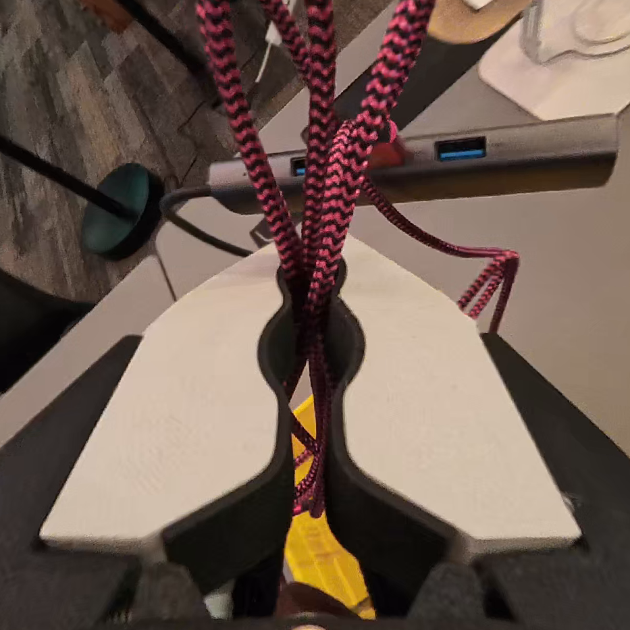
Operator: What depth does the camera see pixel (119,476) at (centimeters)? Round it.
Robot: I'd estimate 7 centimeters.
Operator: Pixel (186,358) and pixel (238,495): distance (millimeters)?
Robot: My estimate is 28 millimeters.
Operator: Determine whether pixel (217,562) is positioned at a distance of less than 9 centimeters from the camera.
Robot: Yep.
